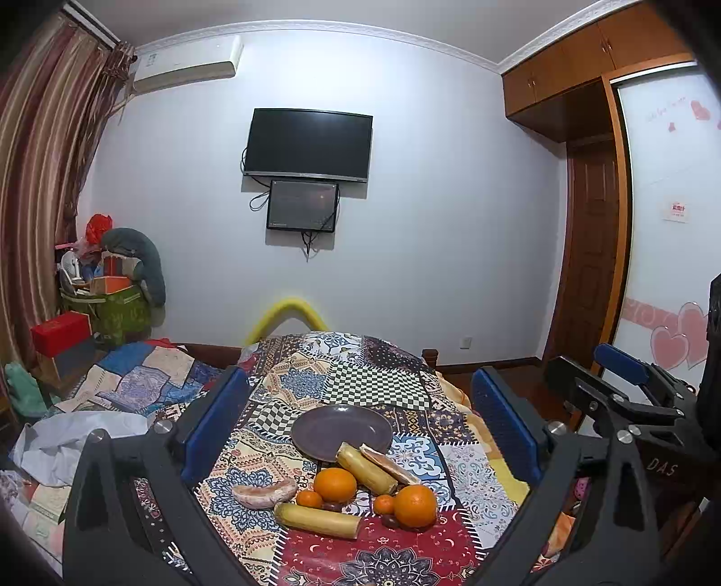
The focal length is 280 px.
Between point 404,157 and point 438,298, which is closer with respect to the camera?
point 404,157

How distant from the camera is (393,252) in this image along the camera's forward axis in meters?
1.701

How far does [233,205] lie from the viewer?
147.3 centimetres

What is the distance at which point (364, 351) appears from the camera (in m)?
0.867

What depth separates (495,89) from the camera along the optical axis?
1.558 metres

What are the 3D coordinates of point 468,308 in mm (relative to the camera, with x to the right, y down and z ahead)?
(771, 129, 1888)

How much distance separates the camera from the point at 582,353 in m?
1.598

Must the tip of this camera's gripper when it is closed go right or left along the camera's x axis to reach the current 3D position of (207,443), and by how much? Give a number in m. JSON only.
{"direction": "left", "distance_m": 0.050}

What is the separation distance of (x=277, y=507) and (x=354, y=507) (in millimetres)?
111

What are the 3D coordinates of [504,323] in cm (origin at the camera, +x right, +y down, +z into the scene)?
(113.5, 26.4, 198.7)

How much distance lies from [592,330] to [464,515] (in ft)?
6.562

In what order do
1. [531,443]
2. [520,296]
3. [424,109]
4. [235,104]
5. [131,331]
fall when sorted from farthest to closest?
[520,296]
[424,109]
[235,104]
[131,331]
[531,443]

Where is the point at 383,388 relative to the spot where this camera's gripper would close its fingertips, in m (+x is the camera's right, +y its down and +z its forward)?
(0.059, 0.223, 0.567)

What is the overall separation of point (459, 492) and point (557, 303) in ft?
7.184

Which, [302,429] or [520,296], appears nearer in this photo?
[302,429]

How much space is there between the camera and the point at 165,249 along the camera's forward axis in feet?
4.686

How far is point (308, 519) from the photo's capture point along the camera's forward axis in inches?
10.05

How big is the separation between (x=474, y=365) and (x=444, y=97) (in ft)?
6.577

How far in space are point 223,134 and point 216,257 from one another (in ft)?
2.544

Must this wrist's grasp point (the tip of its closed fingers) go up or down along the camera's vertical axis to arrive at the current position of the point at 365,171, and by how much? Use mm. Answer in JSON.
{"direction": "up", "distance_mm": 725}

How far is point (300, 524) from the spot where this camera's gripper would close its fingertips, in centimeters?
29.7

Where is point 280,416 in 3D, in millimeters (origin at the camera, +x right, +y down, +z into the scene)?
(-169, 263, 522)

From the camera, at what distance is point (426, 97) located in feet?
4.953

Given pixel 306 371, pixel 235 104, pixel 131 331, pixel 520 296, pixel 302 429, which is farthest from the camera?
pixel 520 296

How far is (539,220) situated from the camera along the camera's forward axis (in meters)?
1.848

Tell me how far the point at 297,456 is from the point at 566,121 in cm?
237.8

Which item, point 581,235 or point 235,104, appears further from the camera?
point 581,235
